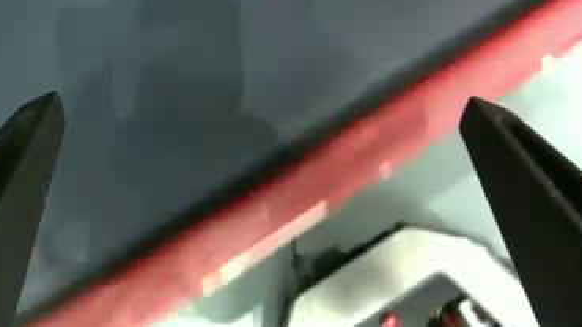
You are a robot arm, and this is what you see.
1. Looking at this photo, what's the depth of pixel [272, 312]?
42.4 inches.
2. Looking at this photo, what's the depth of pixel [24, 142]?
3.9 inches.
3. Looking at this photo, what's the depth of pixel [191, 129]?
6.9 inches.
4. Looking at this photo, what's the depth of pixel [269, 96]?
7.1 inches.
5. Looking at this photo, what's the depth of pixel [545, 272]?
4.0 inches.
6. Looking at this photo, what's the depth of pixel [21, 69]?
6.7 inches.
